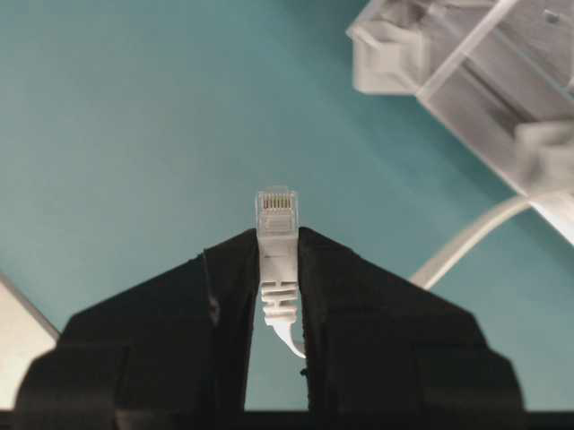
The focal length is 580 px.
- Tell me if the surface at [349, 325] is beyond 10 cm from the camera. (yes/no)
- no
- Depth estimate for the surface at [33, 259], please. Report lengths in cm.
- 28.0 cm
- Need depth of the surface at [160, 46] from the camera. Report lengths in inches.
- 9.0 in
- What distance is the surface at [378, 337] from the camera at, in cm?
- 8.2 cm
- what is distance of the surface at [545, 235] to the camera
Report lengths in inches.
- 7.7 in
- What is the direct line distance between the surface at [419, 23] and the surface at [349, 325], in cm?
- 10.9 cm
